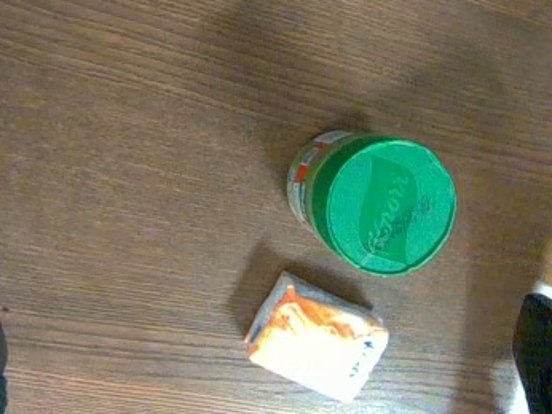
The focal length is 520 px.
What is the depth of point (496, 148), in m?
0.34
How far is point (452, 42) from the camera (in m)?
0.33
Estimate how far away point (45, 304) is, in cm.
30.0
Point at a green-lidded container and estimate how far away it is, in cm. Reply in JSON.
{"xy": [369, 183], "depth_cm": 24.1}
